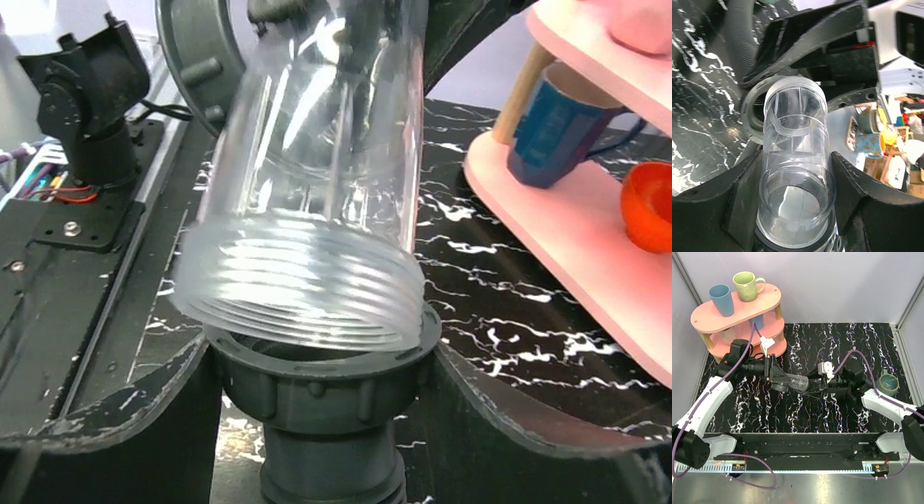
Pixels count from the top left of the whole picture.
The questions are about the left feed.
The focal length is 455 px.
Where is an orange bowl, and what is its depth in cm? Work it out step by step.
Position in the image: (662, 208)
Endpoints: (658, 162), (658, 253)
Size in pixels = 253 - 162 = 91 px
Physical size ≈ 9.7 cm
Distance from the camera = focal length * physical size / size in pixels = 455 * 9.7 / 91 = 48.5 cm
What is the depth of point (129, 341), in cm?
38.2
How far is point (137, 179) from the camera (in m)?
0.462
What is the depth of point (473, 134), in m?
0.615
